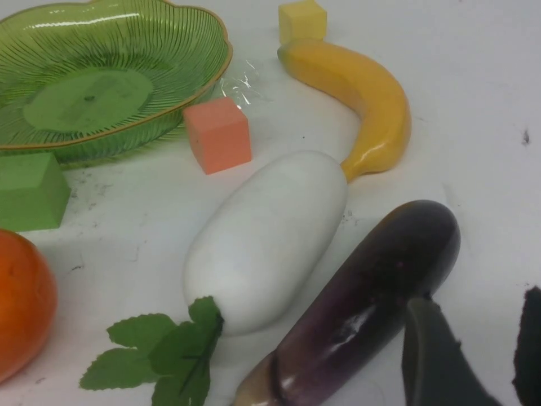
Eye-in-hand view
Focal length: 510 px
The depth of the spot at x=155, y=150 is 37.6 cm.
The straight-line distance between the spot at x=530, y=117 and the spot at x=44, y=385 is 35.8 cm.
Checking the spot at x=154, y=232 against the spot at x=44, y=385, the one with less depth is the spot at x=44, y=385.
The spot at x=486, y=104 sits 39.1 cm from the camera.
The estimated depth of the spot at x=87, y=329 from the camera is 26.6 cm.
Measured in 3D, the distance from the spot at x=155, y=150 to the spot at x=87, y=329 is 15.1 cm.
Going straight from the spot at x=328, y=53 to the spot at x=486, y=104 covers 12.7 cm.
